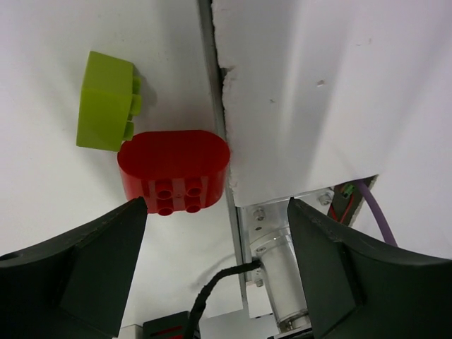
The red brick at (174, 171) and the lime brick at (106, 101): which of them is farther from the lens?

The red brick.

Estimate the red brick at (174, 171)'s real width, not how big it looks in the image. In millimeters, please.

Approximately 56 mm.

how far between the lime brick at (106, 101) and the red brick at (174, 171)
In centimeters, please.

Approximately 5.1 cm.

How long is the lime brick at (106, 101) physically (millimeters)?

Approximately 44 mm.

